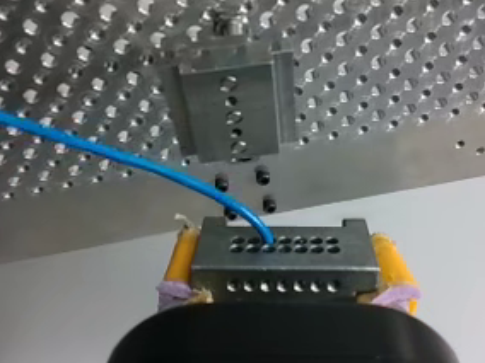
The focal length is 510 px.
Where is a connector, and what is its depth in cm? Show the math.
Position in the image: (282, 266)
Endpoints: (193, 259), (376, 259)
Span in the image = 376 - 193 = 183 px
True span ~ 4.0 cm
Distance from the camera = focal length * true span / span in the image = 510 * 4.0 / 183 = 11.1 cm
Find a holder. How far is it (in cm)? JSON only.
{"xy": [226, 111], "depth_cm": 17.4}
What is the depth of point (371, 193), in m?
0.383
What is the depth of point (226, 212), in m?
0.375
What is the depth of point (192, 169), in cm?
34.8
